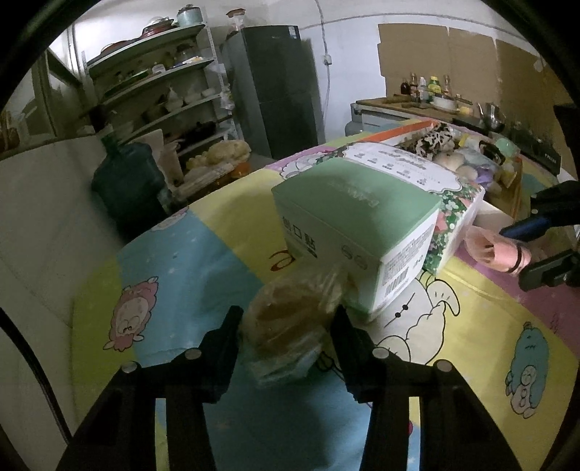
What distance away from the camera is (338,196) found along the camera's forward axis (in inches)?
4.82

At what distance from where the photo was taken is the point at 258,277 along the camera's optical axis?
18.0cm

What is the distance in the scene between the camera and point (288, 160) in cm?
34.0

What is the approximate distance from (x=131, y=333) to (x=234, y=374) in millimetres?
115

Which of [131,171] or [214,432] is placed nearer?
[214,432]

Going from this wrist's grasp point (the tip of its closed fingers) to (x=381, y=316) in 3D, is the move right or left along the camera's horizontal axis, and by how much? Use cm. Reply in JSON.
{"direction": "right", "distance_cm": 6.3}

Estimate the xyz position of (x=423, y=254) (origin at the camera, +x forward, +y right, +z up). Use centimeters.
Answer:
(12.7, 9.0, -0.1)

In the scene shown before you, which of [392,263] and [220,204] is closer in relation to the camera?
[392,263]

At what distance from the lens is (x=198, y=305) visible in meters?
0.170

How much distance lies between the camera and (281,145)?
73.05 inches

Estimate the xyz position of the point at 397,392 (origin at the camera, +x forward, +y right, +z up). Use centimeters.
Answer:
(5.4, 3.5, -4.4)

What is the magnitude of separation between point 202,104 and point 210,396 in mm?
2159

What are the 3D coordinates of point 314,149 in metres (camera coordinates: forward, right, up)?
(0.360, 0.048, 0.183)

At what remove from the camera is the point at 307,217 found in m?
0.122

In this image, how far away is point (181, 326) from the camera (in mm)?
158

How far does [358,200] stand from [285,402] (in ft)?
0.402

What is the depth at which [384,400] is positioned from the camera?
0.052 m

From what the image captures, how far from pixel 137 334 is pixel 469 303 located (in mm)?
276

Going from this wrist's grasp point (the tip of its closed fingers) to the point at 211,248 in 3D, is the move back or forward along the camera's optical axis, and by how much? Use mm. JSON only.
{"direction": "forward", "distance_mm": 86}

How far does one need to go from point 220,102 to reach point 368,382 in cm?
194.1

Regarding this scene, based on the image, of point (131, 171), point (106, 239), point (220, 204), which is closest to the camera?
point (220, 204)

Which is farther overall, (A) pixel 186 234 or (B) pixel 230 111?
(B) pixel 230 111

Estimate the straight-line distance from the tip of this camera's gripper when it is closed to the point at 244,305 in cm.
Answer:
4.6

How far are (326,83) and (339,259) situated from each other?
7.383 ft

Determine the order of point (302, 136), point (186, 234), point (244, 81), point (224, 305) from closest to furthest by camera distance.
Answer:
point (224, 305)
point (186, 234)
point (244, 81)
point (302, 136)

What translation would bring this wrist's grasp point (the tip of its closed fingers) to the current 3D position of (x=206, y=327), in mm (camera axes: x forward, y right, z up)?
(24, -62, -21)

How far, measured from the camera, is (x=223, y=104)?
1.444 meters
